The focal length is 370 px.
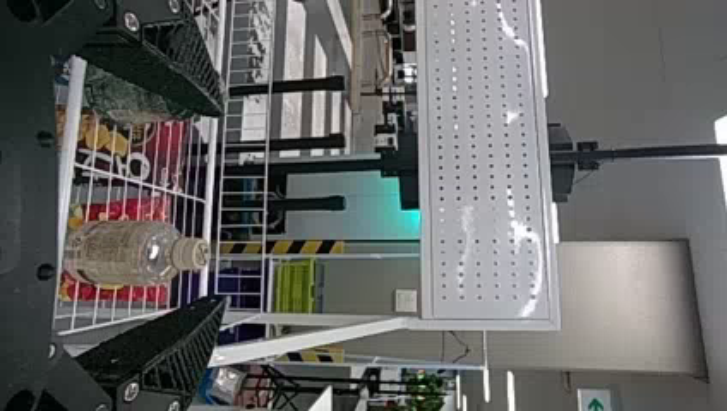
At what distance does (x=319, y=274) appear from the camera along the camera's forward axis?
2.05 meters

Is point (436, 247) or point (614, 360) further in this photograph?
point (614, 360)

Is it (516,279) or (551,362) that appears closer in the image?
(516,279)

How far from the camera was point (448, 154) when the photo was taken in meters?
0.57

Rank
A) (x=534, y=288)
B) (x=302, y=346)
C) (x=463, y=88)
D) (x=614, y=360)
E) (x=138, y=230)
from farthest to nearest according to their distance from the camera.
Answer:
(x=614, y=360)
(x=463, y=88)
(x=534, y=288)
(x=302, y=346)
(x=138, y=230)

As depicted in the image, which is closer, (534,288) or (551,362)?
(534,288)

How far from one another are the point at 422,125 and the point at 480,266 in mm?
230

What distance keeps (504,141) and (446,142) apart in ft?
0.29

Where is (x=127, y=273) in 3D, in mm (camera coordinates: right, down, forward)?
(-225, 65, 344)

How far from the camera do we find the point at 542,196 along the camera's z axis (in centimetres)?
54.6

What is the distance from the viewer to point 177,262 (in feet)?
1.15

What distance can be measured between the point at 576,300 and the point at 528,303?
1.80 metres

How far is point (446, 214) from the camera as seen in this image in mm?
556

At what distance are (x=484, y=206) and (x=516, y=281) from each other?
0.12 metres

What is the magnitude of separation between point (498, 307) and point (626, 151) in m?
1.20

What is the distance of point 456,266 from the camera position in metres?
0.55

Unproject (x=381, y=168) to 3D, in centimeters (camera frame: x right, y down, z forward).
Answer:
(5.1, -14.4, 152.8)

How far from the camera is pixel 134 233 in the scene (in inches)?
13.73

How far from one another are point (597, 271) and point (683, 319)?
470mm

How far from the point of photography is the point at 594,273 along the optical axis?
2040 mm

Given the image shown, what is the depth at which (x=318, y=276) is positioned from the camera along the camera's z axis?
6.634ft

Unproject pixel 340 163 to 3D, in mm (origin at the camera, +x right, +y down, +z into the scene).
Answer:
(-120, -169, 1559)

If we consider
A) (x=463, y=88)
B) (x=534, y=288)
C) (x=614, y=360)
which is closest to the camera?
(x=534, y=288)
